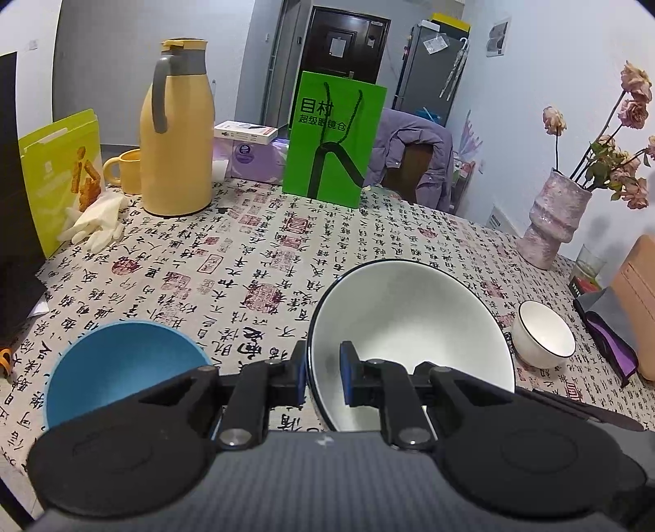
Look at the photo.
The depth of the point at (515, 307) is 0.49 m.
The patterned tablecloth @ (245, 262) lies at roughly 0.45 m from the camera.
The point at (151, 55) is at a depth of 2.13 m.
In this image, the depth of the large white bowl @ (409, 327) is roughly 0.18 m.
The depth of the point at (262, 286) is 0.41 m.
